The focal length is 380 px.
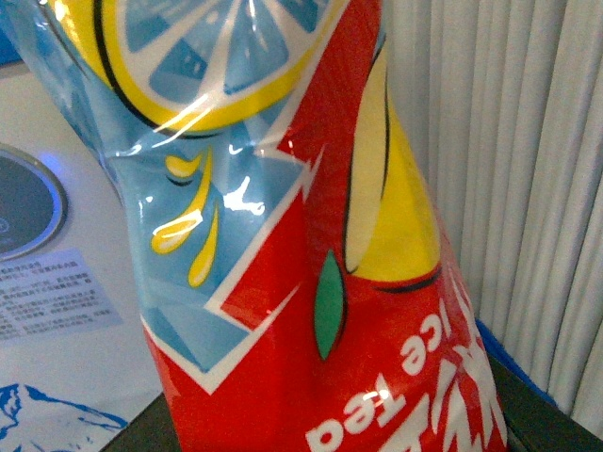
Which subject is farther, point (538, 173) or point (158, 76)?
point (538, 173)

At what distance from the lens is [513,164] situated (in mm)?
397

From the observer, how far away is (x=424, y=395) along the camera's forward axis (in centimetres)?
6.3

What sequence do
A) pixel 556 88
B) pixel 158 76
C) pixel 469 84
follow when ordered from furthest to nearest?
pixel 469 84 → pixel 556 88 → pixel 158 76

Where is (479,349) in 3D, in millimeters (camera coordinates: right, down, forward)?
(34, 23, 71)

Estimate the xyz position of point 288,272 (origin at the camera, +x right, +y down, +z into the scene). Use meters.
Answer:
(-0.002, 0.007, 0.059)

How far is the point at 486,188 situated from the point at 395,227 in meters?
0.45

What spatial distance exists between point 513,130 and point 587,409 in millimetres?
298

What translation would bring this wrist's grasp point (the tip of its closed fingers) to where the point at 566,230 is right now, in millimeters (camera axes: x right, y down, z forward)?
(242, -23, 250)

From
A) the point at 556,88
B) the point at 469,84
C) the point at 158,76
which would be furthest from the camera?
the point at 469,84

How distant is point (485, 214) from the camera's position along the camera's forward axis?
470mm

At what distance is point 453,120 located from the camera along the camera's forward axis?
0.48m

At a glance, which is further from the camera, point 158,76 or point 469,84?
point 469,84

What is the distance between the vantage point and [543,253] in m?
0.38

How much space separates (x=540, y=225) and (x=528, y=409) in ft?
1.23

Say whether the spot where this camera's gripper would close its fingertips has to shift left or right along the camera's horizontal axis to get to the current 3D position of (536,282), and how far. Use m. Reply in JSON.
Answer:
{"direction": "right", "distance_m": 0.246}

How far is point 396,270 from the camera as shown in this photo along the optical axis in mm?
65

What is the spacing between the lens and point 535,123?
35.5cm

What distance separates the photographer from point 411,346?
0.07 metres

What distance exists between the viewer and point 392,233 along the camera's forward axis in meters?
0.07

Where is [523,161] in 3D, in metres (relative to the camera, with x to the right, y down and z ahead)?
(0.227, -0.071, 0.382)

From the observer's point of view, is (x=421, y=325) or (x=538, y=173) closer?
(x=421, y=325)

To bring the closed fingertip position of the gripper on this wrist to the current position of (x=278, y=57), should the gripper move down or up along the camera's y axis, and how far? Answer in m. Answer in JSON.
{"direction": "up", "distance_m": 0.048}

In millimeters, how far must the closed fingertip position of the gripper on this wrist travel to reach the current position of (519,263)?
407

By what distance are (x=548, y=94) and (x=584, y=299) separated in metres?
0.20
